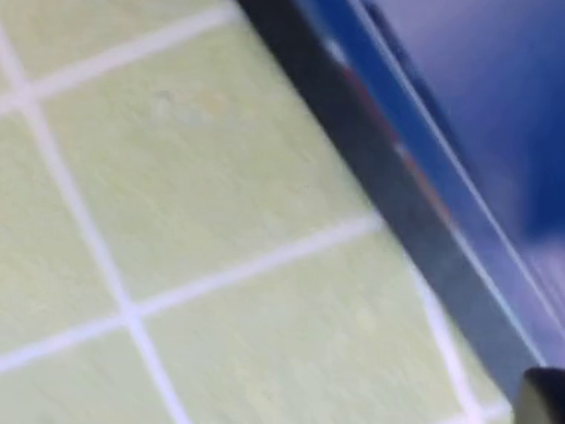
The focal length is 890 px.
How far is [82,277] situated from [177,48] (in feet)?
0.166

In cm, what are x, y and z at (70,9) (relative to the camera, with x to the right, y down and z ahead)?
(-4.0, -3.8, 16.7)

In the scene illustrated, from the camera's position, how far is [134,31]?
168 millimetres

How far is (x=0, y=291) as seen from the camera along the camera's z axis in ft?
0.592

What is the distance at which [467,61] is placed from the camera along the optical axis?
0.169 metres

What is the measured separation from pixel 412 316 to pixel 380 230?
20mm

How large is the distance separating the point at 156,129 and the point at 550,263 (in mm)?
81

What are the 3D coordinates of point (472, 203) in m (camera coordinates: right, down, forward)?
(0.037, -0.002, 0.177)

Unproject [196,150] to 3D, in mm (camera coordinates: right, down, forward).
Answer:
(-17, -12, 174)

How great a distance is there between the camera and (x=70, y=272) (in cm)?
18.0

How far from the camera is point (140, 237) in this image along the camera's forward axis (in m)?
0.178

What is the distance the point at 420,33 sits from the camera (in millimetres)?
168

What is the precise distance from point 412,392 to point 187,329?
0.048 metres

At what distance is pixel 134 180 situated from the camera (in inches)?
6.90

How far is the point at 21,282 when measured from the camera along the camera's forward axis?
0.180 meters

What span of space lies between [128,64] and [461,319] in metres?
0.083

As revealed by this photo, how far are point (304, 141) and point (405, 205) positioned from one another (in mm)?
24

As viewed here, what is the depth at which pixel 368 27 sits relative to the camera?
0.551 ft
